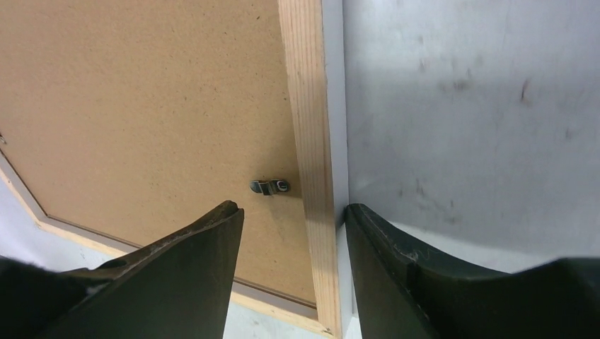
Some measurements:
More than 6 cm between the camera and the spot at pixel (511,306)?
No
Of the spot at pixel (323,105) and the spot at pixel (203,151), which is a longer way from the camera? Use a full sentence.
Looking at the spot at pixel (323,105) and the spot at pixel (203,151), the one further back is the spot at pixel (203,151).
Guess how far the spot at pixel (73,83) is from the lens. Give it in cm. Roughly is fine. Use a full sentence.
Along the camera's viewing axis, the spot at pixel (73,83) is 19 cm out.
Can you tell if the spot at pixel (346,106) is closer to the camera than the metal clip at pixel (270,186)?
Yes
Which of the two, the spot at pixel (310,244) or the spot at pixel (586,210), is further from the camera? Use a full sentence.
Of the two, the spot at pixel (310,244) and the spot at pixel (586,210), the farther is the spot at pixel (310,244).
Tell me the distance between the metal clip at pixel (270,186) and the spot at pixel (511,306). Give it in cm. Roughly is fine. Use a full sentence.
The segment joining the metal clip at pixel (270,186) and the spot at pixel (511,306) has a length of 13 cm.
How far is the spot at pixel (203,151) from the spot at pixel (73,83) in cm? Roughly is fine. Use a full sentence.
The vector from the spot at pixel (203,151) to the spot at pixel (73,83) has a length of 10 cm.
